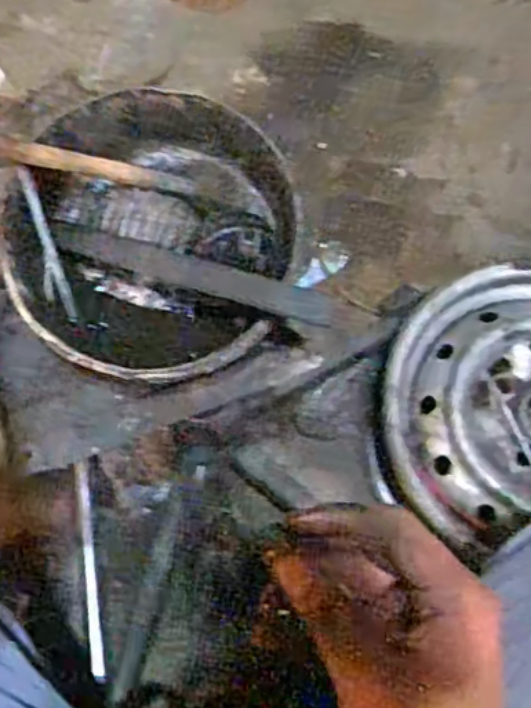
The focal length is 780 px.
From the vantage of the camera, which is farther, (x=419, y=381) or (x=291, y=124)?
(x=291, y=124)

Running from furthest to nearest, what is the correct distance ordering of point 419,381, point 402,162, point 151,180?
1. point 402,162
2. point 419,381
3. point 151,180

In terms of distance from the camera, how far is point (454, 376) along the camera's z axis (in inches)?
33.55

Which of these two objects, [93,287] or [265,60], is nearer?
[93,287]

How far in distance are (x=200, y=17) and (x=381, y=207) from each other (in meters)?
0.377

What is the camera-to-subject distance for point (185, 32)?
1122mm

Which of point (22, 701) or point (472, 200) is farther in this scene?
point (472, 200)

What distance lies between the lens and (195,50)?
3.727 ft

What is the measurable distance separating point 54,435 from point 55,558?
1.338 ft

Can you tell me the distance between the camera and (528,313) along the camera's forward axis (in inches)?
34.24

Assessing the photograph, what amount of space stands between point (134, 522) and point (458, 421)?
37.3cm

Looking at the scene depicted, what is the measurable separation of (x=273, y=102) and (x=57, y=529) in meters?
0.666

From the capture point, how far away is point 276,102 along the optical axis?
113.1 cm

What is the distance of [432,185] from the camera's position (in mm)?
1070

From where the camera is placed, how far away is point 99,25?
1.112m

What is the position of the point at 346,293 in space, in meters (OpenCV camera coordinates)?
(0.106, -0.080, 1.030)

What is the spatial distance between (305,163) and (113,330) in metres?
0.642

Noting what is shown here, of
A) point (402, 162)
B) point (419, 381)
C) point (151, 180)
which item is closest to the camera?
point (151, 180)

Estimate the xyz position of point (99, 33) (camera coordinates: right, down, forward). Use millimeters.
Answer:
(-240, -463, 1114)

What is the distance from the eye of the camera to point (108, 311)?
0.559 m

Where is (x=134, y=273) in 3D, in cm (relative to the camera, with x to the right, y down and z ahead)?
(-9.6, -5.8, 56.3)

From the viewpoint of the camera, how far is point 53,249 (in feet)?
1.709

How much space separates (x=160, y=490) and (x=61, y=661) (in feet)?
0.719
